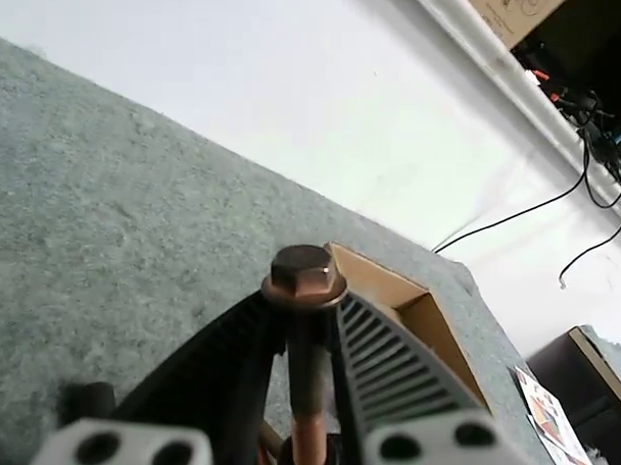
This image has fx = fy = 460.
Between pixel (6,450) and pixel (146,150), the one lying at greater depth is pixel (146,150).
Of pixel (4,144) and pixel (537,424), the more remote from the camera is pixel (537,424).
Looking through the camera, pixel (231,8) is about 16.5 inches away.
From the camera's viewpoint, the closer of pixel (610,273) and pixel (485,309) is pixel (485,309).
